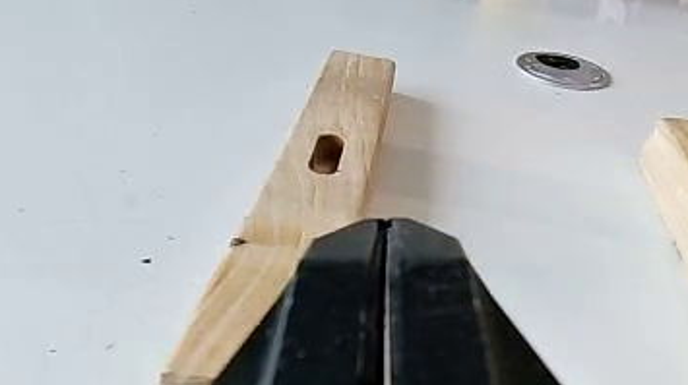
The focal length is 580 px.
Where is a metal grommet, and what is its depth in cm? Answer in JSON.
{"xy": [564, 70], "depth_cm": 36.4}
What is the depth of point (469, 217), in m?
0.226
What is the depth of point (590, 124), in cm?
31.1
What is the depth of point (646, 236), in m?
0.227
